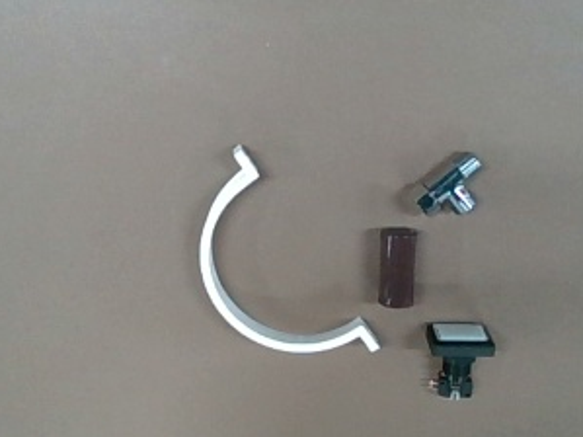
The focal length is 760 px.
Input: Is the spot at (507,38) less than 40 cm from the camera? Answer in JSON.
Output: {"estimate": false}
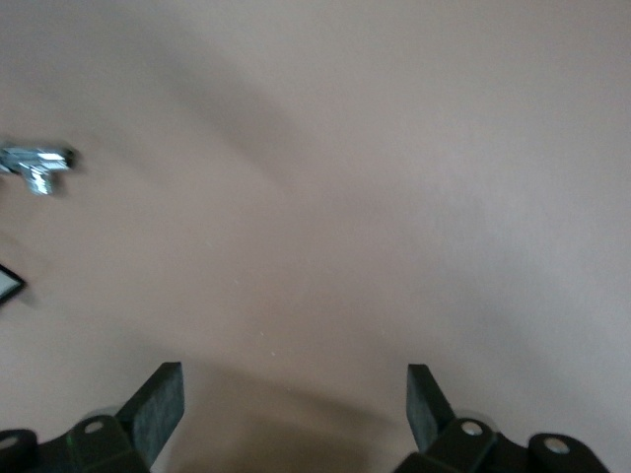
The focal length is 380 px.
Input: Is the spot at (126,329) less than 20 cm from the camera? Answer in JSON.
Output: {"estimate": false}
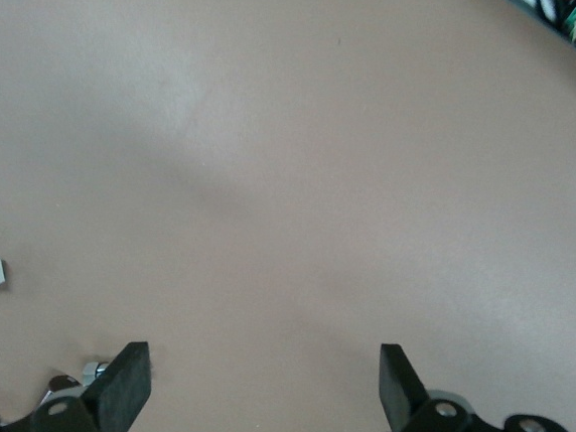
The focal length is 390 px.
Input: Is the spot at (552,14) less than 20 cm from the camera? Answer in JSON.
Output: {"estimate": false}
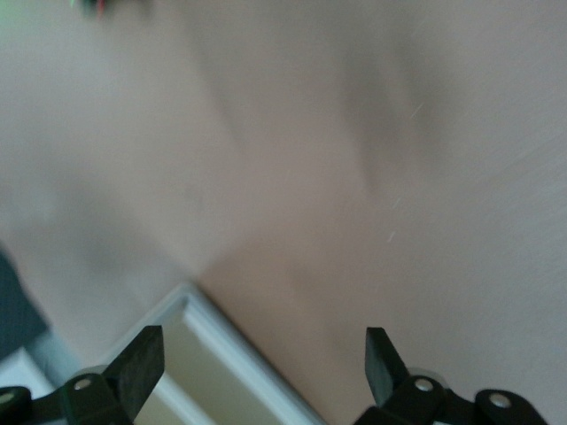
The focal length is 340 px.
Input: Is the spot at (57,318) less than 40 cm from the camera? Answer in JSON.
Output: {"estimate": false}
